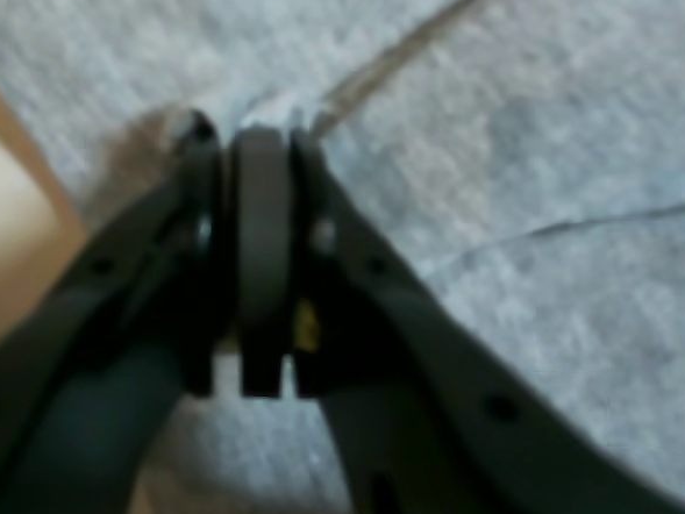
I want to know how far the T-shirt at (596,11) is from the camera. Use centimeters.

12.4

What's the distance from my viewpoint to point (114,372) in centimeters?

7.6

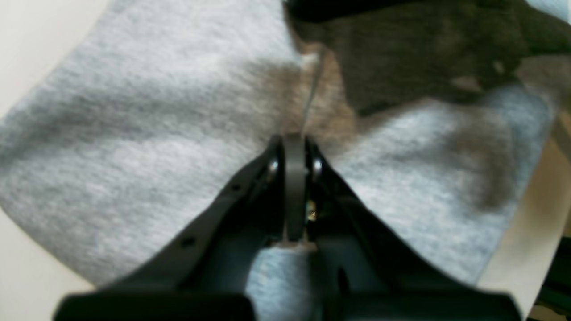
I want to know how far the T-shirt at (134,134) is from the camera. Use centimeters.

11.9

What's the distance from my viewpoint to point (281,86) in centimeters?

12.5

